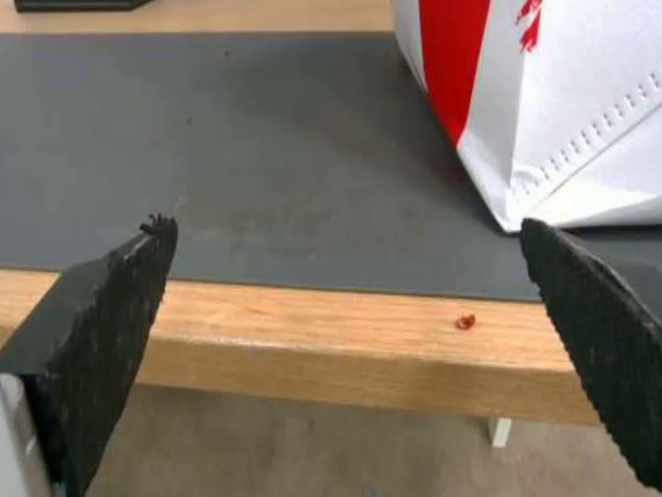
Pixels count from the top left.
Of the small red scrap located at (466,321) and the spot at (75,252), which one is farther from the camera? the spot at (75,252)
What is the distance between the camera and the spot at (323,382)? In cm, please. 18.5 centimetres
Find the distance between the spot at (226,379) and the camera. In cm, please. 18.8 centimetres
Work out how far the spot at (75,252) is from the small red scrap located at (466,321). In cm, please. 20.3 centimetres
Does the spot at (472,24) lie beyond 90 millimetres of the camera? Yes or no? yes
